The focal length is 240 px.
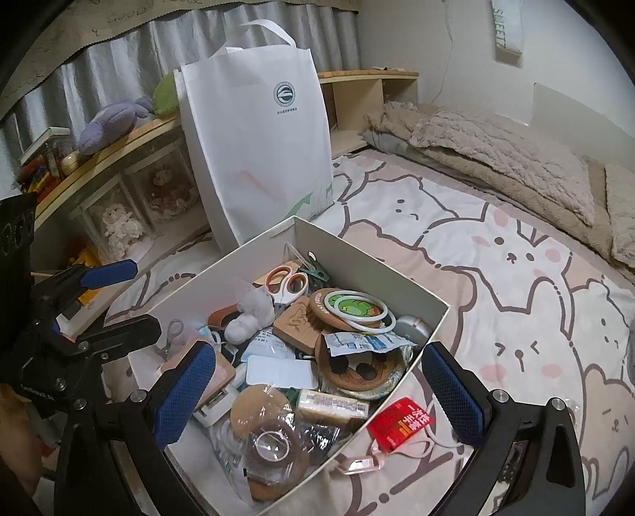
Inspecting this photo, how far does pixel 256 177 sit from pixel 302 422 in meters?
0.352

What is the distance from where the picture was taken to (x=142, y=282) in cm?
44.3

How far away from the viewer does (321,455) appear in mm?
176

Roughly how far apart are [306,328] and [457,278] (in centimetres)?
29.1

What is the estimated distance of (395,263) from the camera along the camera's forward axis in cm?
44.1

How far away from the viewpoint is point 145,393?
0.063 metres

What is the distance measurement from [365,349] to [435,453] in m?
0.177

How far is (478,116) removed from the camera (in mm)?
589

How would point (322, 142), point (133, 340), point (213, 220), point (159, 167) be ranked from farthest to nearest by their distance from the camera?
point (159, 167) > point (322, 142) > point (213, 220) > point (133, 340)

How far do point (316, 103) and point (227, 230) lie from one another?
29.4 centimetres

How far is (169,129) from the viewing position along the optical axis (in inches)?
14.38

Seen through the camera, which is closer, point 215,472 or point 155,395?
point 155,395

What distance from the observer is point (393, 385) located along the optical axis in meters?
0.245

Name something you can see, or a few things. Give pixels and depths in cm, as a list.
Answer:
- tall white tote bag (258, 151): 34.5 cm
- white cardboard box (397, 278): 28.6 cm
- red card (401, 423): 23.6 cm

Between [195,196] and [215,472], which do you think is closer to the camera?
[215,472]

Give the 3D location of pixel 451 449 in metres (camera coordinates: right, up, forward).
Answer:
(0.164, -0.219, 0.212)

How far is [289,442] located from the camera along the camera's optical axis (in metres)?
0.172

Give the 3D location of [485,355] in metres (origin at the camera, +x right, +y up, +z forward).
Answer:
(0.250, -0.124, 0.293)
